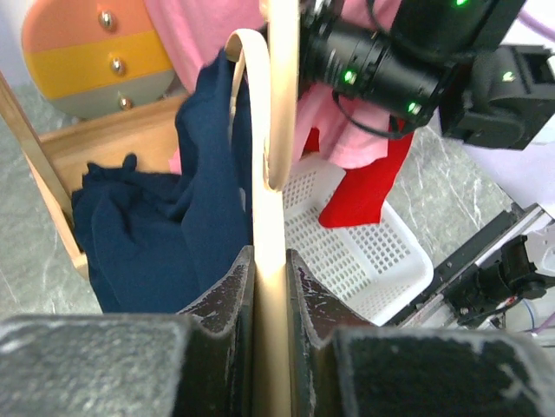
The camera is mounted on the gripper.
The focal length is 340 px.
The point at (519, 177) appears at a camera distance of 78.3 cm.
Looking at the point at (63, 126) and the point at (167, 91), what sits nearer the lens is the point at (63, 126).
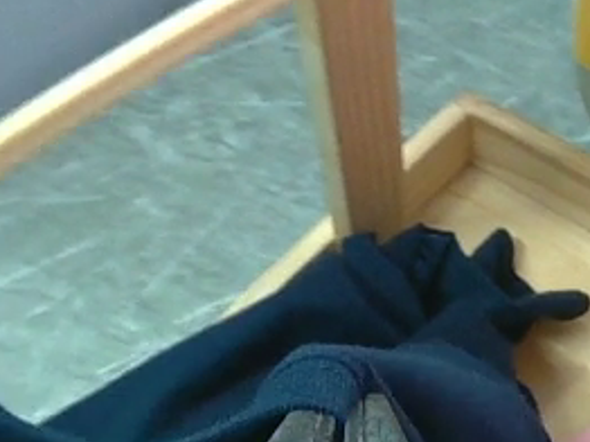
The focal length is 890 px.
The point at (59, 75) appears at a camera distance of 74.7 cm.
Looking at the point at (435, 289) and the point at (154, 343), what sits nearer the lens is the point at (435, 289).
